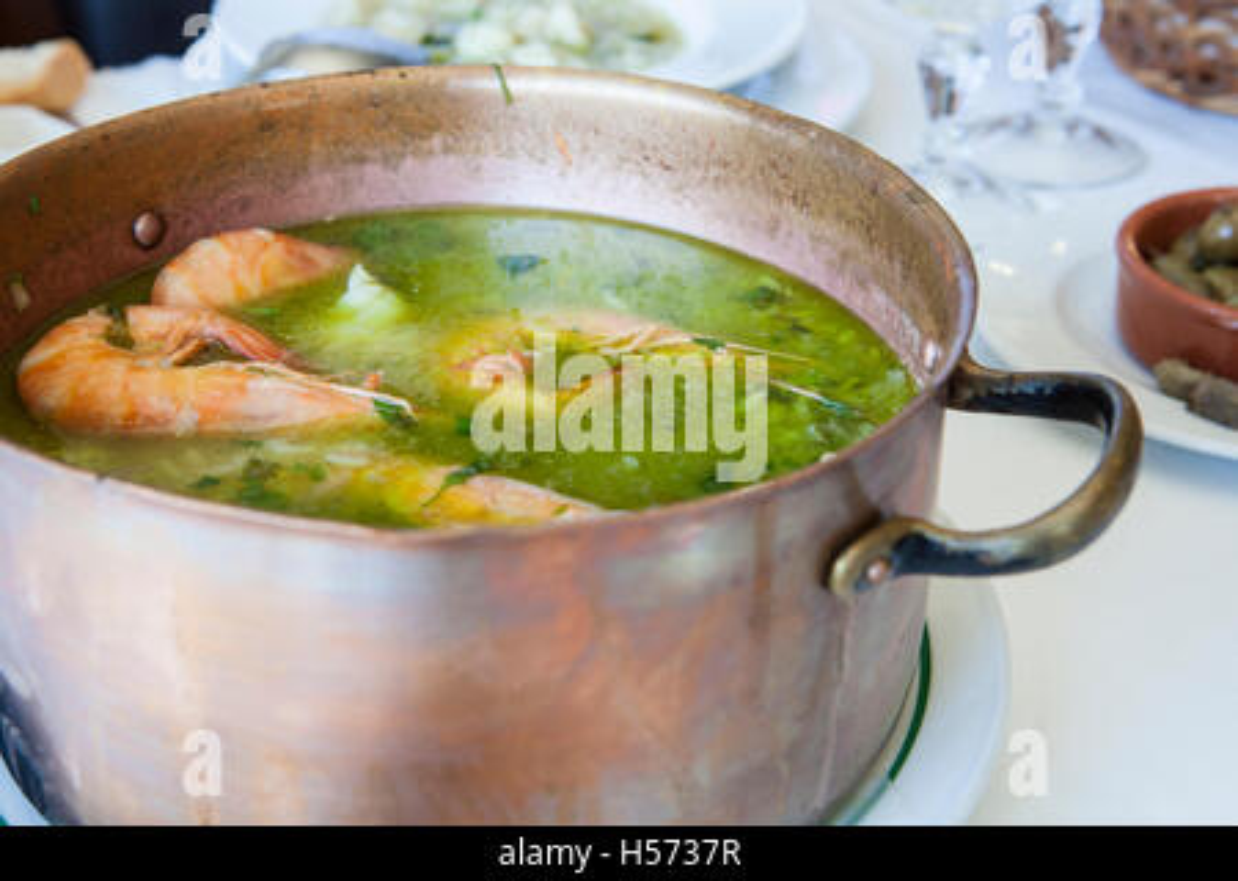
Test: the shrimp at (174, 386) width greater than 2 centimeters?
yes

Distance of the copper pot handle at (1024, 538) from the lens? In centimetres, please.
40.9 centimeters

